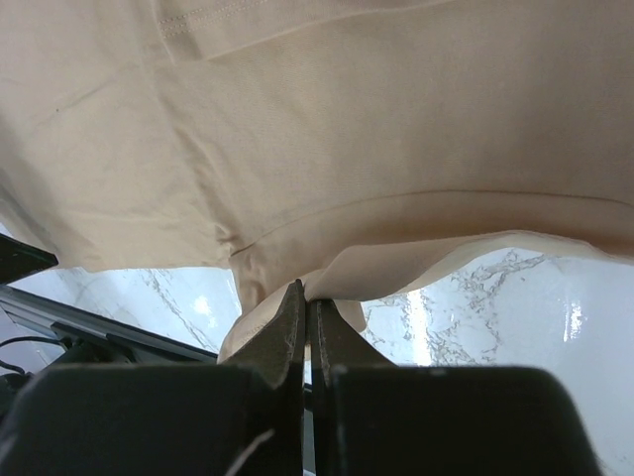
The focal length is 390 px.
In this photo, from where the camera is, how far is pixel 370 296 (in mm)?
147

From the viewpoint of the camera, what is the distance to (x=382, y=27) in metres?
0.151

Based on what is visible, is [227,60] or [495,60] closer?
[495,60]

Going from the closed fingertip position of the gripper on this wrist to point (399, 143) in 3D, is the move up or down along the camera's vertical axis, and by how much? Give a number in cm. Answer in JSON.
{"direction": "up", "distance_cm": 6.4}

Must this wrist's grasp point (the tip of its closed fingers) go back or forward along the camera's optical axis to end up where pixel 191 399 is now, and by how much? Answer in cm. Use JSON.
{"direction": "back", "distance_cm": 11.6}

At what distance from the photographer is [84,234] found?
0.379 m

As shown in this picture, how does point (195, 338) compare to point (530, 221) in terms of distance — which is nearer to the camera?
point (530, 221)

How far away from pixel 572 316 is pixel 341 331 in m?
0.141

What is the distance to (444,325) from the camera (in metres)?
0.220

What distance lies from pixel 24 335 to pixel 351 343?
2.863 feet

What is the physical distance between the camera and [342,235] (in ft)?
0.719

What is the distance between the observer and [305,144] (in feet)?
0.650

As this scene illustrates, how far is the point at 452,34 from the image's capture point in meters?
0.142

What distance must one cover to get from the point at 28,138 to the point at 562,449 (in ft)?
1.364

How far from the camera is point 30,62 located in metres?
0.273

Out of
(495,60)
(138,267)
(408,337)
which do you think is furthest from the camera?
(138,267)

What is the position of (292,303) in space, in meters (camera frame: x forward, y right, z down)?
(0.121, -0.007, 0.020)

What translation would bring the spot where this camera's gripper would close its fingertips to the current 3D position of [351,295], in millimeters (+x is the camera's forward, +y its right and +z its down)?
(-6, 15, 0)

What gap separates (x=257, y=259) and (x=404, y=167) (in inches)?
4.87

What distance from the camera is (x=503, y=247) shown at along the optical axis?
17.0 cm

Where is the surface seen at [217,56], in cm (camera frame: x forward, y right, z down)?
(19.5, -4.9, -9.2)

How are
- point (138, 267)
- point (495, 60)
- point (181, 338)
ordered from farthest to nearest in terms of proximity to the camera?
point (181, 338), point (138, 267), point (495, 60)

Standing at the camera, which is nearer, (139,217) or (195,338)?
(139,217)

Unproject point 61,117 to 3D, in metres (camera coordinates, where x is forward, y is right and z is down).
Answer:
(0.290, -0.191, -0.092)

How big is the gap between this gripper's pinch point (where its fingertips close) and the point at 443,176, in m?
0.080

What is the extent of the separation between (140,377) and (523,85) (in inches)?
6.11

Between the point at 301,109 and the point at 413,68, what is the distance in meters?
0.057
